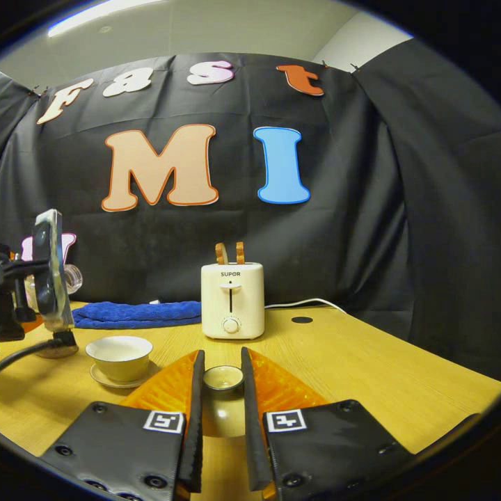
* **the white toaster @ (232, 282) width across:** 12.5 centimeters.
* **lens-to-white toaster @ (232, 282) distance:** 41.9 centimeters.
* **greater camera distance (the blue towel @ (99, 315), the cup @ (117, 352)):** The blue towel.
